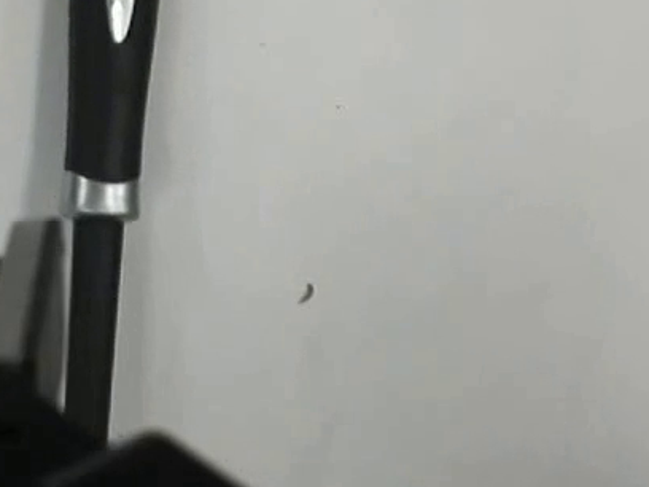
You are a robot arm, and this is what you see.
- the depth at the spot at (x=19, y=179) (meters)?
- about 0.367 m
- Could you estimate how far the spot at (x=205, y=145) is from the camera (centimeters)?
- about 38.7 cm
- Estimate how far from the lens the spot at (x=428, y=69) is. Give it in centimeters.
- about 41.3 cm
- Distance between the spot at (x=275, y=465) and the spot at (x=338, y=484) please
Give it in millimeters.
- about 22 mm
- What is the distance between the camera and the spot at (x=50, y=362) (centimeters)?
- about 13.2 cm
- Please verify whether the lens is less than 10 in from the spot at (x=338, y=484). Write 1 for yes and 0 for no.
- 0
